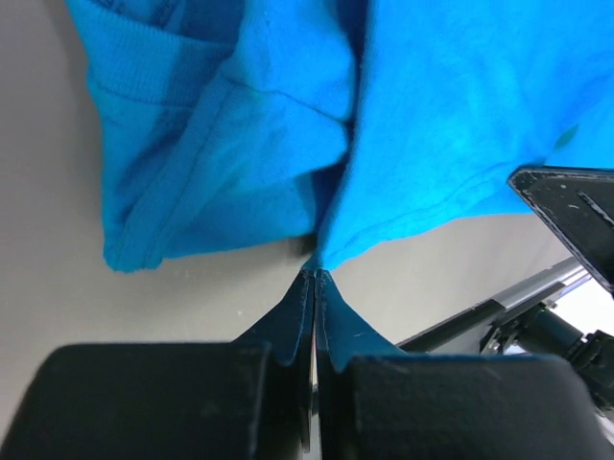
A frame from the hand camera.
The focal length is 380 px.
1. Order the surface at (41, 161) and the surface at (574, 80) by distance to the camera: which is closest?
the surface at (41, 161)
2. The surface at (309, 257) and the surface at (153, 35): which one is nearer to the camera?
the surface at (153, 35)
3. Estimate depth: the surface at (341, 80). Measure in cm. No need to be exact.
10 cm
4. What's the 3D distance the surface at (309, 257) to the surface at (574, 80) in cm? No need to be exact.
18 cm
5. What's the depth to the surface at (330, 70) in cm? No need to be exact.
10 cm
6. What's the z-distance of the surface at (341, 76) from the camera in cm? No need to be exact.
10 cm
